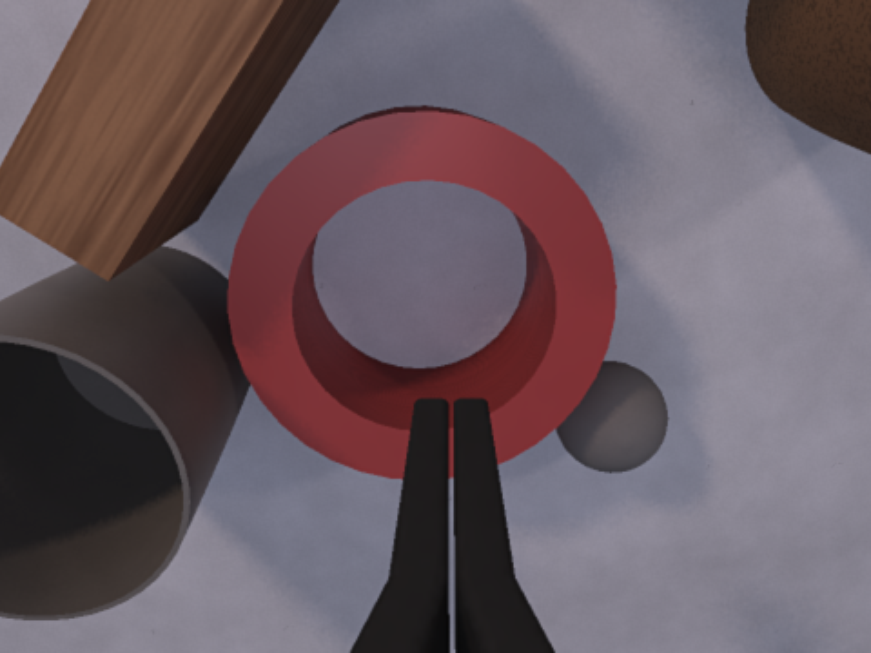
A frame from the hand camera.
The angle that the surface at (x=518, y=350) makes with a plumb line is 0°.
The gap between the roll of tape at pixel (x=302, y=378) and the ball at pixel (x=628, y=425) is 0.8 centimetres.
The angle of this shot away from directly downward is 20°.
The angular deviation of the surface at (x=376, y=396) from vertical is 0°.
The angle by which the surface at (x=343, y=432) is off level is 0°.
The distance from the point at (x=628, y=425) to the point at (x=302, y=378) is 10.7 centimetres.
